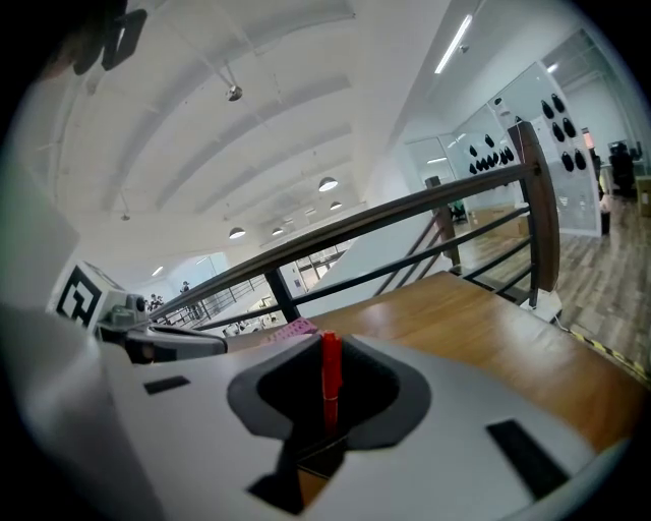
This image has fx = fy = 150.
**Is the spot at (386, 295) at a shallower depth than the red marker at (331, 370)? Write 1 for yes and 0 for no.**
0

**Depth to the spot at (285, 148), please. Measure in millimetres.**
3255 mm

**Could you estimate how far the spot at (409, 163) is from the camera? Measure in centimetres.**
265.6 cm

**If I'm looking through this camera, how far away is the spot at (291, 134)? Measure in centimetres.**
292.8 cm

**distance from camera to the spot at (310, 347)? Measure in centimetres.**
8.9 cm

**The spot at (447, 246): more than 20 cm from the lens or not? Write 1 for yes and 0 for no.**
1

